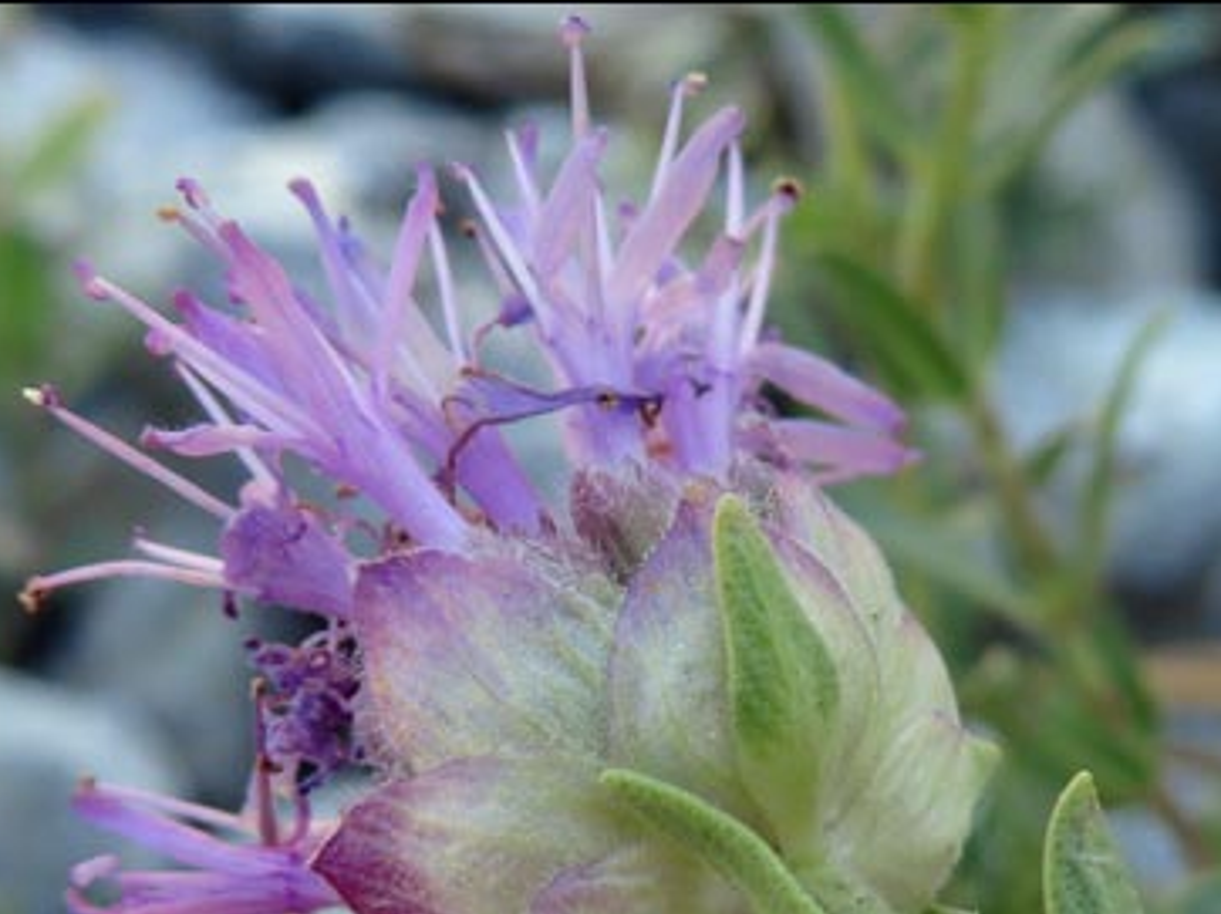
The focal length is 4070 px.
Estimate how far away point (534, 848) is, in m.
0.137
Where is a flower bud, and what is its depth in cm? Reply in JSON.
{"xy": [659, 703], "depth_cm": 13.6}
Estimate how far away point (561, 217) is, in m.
0.151
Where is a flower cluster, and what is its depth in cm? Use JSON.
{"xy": [541, 629], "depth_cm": 14.0}
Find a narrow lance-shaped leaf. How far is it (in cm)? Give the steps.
Position in the image: (774, 676)
Edge pixels: (733, 497), (804, 848)
Apparent size = √((804 - 733)² + (848 - 497)²) = 358 px
Real size ≈ 1.2 cm
Depth = focal length · real size / apparent size = 4070 · 1.2 / 358 = 13.6 cm
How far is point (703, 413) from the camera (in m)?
0.154
